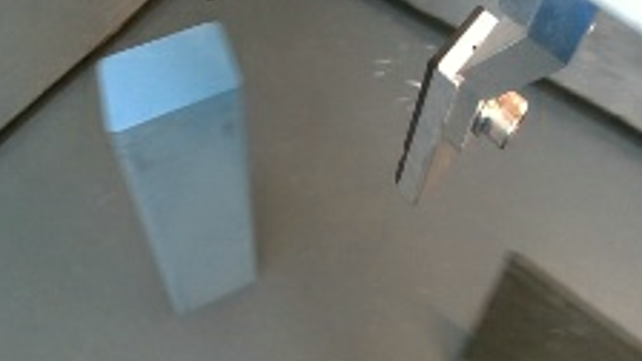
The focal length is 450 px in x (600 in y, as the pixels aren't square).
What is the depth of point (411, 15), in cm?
31.0
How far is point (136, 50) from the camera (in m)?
0.147
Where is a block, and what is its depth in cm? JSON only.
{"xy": [170, 107], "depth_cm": 13.5}
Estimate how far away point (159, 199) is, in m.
0.155
